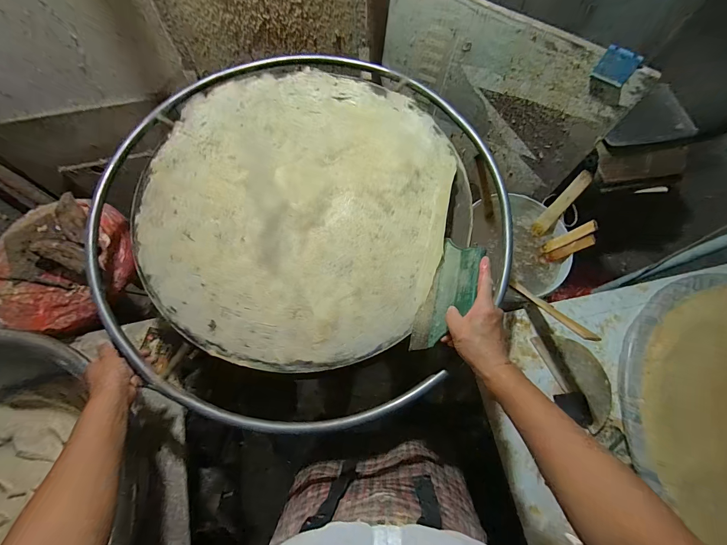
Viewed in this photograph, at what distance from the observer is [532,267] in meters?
0.805

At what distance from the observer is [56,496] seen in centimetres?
31.7

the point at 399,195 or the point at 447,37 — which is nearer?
the point at 399,195

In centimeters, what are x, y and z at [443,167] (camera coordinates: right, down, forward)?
(16.1, -21.3, 63.2)

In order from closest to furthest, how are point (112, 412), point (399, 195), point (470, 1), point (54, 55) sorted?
point (112, 412) < point (399, 195) < point (470, 1) < point (54, 55)

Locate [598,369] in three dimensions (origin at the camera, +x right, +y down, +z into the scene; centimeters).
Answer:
(50.9, 21.1, 67.5)

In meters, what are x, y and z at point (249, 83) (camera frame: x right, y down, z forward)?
(-0.249, -0.413, 0.681)

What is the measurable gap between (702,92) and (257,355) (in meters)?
1.766

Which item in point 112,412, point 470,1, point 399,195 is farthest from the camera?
point 470,1

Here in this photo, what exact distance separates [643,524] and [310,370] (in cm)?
41.3

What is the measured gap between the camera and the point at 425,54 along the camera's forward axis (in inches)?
32.53

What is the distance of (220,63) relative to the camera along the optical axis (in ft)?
2.774

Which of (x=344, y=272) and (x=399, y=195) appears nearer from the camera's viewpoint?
(x=344, y=272)

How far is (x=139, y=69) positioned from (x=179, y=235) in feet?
1.895

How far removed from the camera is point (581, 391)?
66.3 centimetres

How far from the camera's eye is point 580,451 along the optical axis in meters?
0.320

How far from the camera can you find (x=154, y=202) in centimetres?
59.1

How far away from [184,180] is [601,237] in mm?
1909

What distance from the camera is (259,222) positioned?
1.906ft

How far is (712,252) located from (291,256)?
1.181 meters

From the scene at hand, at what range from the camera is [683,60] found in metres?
1.179

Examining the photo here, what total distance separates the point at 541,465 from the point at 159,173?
773 millimetres
